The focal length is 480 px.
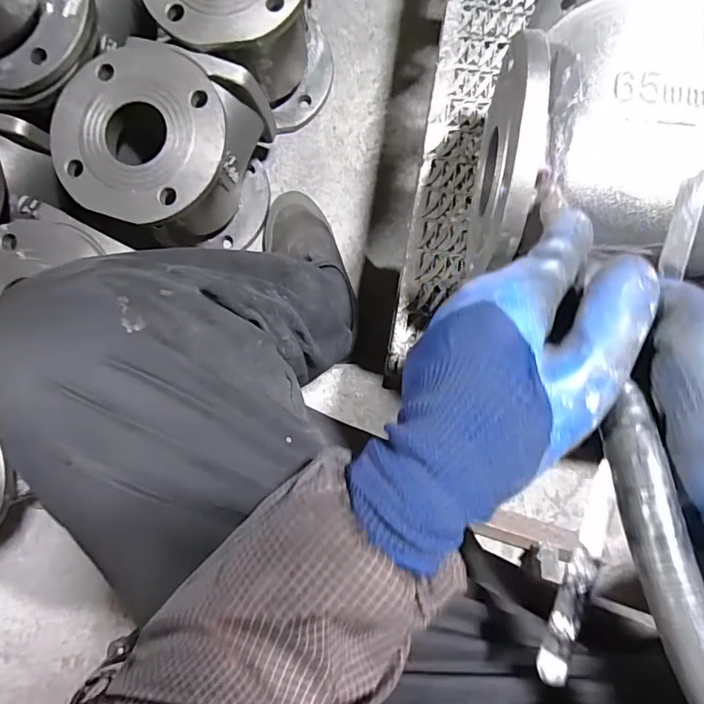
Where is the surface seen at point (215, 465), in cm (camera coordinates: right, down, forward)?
(-6.8, 5.7, 24.0)

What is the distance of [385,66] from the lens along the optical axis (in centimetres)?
66.3

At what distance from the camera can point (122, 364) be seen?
22.1 centimetres

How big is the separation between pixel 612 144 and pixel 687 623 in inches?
10.40

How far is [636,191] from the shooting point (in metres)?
0.304

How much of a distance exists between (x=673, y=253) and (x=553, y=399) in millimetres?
111

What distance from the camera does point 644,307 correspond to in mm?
190

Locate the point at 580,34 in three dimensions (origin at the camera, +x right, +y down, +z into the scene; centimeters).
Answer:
(15.2, -21.1, 31.9)

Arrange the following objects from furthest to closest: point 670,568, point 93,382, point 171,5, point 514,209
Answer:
point 171,5
point 514,209
point 93,382
point 670,568

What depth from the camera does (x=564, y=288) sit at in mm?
219

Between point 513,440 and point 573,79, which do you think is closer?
point 513,440

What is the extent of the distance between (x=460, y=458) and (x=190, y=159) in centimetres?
42.5

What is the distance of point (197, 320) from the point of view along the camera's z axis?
25.5 cm

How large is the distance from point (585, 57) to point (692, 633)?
12.76 inches

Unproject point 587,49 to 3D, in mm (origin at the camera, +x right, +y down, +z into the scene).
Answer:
(153, -196, 312)

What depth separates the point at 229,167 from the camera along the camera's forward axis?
557 millimetres

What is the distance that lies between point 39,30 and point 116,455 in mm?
473

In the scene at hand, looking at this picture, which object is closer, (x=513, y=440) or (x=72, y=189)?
(x=513, y=440)

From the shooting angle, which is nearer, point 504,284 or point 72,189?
point 504,284

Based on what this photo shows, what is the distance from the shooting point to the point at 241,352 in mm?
270

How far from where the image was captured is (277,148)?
0.673 metres

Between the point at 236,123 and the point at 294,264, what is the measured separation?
22.5 cm

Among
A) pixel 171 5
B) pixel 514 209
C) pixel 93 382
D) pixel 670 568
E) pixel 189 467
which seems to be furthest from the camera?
pixel 171 5
